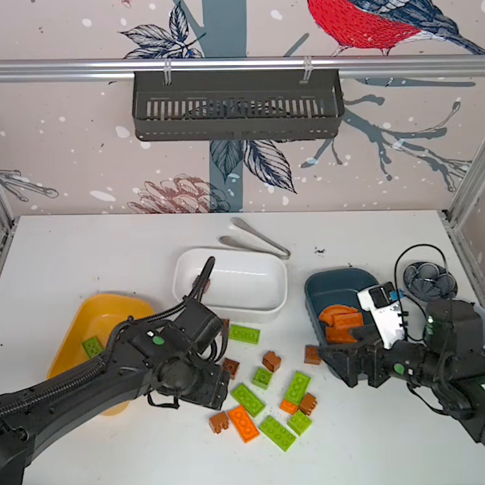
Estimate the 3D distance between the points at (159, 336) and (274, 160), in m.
0.700
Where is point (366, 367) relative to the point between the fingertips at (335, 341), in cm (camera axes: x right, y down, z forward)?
2.1, 2.2, -9.3
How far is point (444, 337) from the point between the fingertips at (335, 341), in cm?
19.8
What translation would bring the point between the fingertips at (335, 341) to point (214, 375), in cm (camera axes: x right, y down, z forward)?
-20.3, 4.7, -4.2
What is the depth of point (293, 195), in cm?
126.1
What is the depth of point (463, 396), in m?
0.578
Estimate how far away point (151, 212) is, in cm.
128.5
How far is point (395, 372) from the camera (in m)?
0.690
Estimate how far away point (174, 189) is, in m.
1.240
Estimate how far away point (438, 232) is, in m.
1.229
